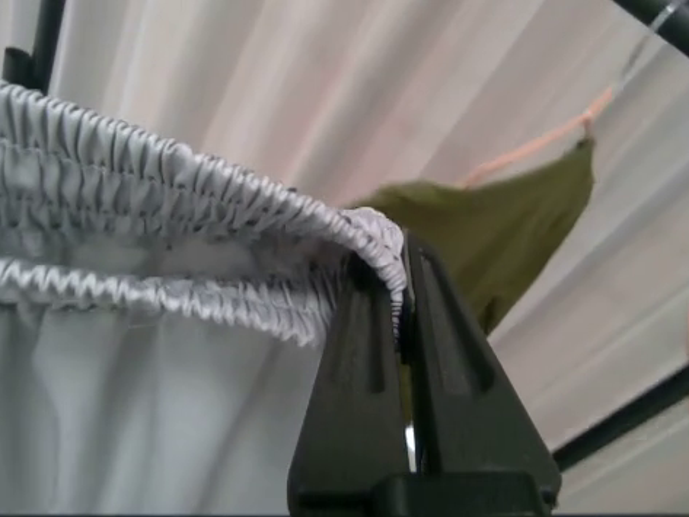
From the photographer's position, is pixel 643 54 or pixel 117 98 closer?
pixel 643 54

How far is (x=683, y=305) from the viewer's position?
3.113ft

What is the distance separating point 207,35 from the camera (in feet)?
3.62

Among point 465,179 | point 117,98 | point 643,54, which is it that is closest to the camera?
point 643,54

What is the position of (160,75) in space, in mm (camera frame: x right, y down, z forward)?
(-452, -453, 1166)

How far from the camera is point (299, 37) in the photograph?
1.03 m

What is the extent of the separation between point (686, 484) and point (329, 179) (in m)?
1.11

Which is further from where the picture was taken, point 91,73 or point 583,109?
point 91,73

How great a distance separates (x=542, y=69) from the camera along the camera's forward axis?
0.87 meters

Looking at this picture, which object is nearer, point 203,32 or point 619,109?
point 619,109

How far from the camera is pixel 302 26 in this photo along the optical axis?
1.02 meters

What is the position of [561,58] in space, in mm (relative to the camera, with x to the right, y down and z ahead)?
(399, -367, 852)

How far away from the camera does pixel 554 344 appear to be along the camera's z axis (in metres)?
1.08

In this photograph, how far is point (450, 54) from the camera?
0.92 meters

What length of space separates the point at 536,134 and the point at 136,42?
0.97 metres

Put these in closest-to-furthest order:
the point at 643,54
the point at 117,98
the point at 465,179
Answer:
the point at 643,54 < the point at 465,179 < the point at 117,98

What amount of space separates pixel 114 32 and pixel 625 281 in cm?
134.0

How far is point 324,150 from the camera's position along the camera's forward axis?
1112 mm

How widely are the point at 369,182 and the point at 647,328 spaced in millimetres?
686

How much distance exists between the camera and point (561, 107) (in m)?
0.88

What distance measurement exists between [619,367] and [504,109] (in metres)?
0.64

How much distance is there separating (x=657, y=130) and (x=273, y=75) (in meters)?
0.80

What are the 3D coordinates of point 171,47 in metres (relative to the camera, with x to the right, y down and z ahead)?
(-0.413, -0.504, 1.126)
